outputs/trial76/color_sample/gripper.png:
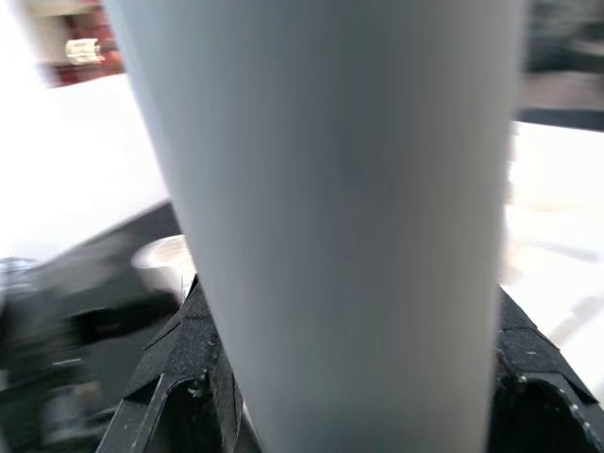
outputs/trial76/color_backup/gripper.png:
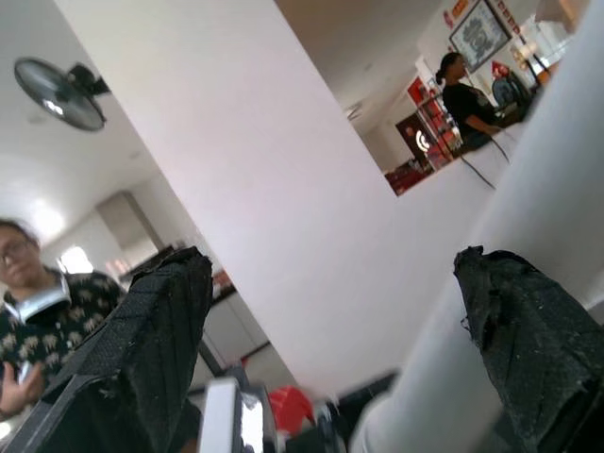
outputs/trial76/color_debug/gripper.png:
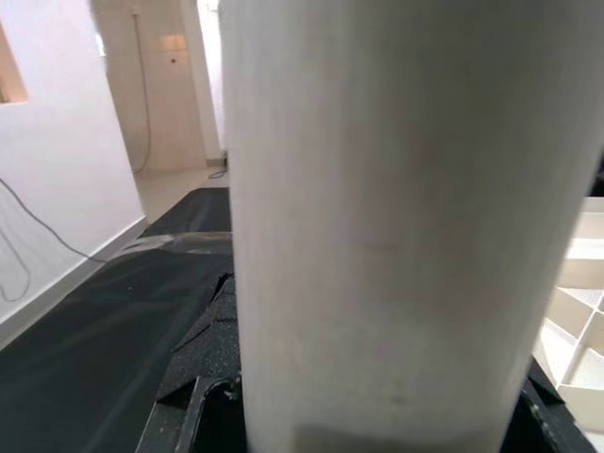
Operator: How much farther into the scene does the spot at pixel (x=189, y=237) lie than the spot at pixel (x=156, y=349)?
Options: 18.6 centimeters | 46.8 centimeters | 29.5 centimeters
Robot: 18.6 centimeters
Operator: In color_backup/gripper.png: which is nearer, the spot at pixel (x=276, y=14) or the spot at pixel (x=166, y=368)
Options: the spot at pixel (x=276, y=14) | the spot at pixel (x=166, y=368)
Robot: the spot at pixel (x=166, y=368)
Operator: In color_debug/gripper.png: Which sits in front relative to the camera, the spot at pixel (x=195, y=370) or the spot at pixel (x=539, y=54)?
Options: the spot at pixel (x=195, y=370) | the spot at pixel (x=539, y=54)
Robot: the spot at pixel (x=539, y=54)
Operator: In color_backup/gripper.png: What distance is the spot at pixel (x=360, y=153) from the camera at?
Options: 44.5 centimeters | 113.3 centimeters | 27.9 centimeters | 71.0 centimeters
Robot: 113.3 centimeters
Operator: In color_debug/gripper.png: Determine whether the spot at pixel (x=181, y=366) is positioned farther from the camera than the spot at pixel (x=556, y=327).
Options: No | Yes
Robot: No
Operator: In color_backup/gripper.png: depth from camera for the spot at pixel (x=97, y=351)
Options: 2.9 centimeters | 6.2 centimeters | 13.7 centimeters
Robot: 6.2 centimeters
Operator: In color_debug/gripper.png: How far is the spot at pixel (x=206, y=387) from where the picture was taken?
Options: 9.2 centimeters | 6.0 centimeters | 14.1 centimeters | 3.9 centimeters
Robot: 6.0 centimeters
